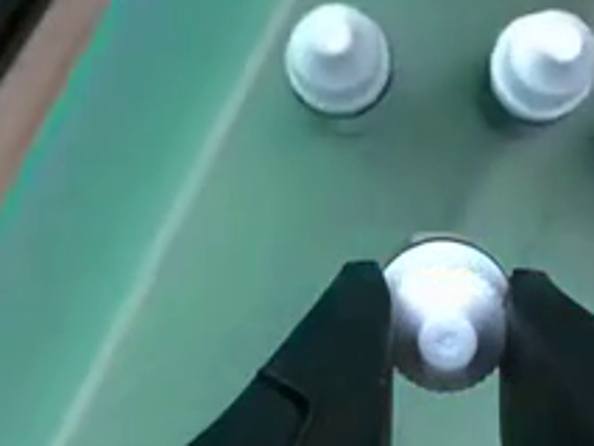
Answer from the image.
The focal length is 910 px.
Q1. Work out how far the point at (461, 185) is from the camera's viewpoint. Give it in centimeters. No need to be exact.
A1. Looks like 18 centimeters.

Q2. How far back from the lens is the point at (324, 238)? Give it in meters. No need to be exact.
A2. Close to 0.19 meters.

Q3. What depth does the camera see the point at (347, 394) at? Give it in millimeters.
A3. 75 millimeters.

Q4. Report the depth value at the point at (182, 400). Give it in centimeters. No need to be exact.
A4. Somewhere near 19 centimeters.

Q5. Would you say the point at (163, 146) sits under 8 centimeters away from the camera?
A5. Nope

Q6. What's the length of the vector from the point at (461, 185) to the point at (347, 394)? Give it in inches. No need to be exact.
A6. The distance is about 4 inches.

